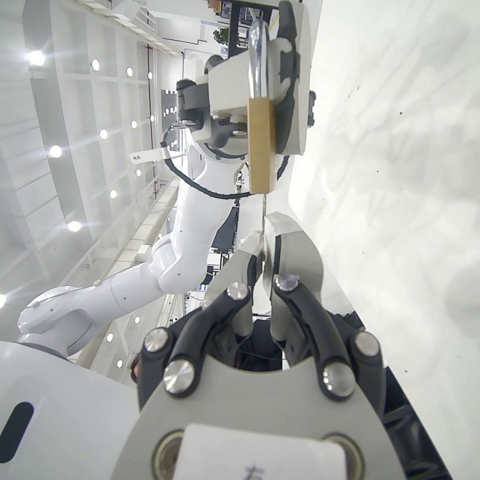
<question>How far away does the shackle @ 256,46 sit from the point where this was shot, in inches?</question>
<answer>3.0 in.</answer>
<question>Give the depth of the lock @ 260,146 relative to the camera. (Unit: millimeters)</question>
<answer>87 mm.</answer>
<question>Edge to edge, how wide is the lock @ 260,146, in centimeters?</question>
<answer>1.0 cm.</answer>
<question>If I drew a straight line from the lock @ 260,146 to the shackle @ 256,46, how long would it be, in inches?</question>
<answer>1.3 in.</answer>
